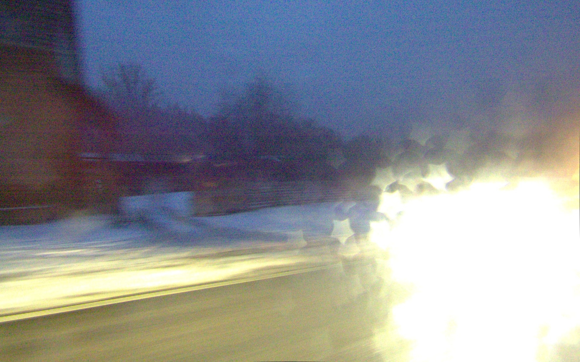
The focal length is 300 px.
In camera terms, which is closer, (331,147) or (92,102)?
(92,102)

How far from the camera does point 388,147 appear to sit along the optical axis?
2620cm

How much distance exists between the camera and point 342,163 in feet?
173

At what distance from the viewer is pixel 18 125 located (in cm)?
978

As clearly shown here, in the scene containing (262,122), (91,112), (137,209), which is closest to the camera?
(91,112)

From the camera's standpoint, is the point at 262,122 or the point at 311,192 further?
the point at 262,122

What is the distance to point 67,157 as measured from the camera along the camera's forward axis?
12743mm

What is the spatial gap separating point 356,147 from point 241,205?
46.8 ft

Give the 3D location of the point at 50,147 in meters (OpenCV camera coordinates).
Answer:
(-8.19, -1.16, 10.09)

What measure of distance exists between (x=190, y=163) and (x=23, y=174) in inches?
1779

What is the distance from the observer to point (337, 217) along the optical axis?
35.1 ft

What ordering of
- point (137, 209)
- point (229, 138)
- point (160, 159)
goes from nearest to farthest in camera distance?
point (137, 209)
point (229, 138)
point (160, 159)

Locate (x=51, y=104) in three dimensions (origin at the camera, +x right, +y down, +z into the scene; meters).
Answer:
(-8.22, -2.58, 10.16)

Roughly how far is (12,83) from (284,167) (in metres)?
19.5

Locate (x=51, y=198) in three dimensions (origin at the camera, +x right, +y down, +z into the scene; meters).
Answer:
(-8.22, 0.51, 10.17)

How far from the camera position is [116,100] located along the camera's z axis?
1117cm

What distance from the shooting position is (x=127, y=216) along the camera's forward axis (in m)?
14.8

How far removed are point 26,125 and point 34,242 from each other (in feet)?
18.7

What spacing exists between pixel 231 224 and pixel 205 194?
18.9 feet

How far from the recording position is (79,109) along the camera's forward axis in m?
14.4

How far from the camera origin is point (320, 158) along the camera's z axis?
47.3 meters

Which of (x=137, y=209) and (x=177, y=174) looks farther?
(x=177, y=174)

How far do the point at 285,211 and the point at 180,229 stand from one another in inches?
185
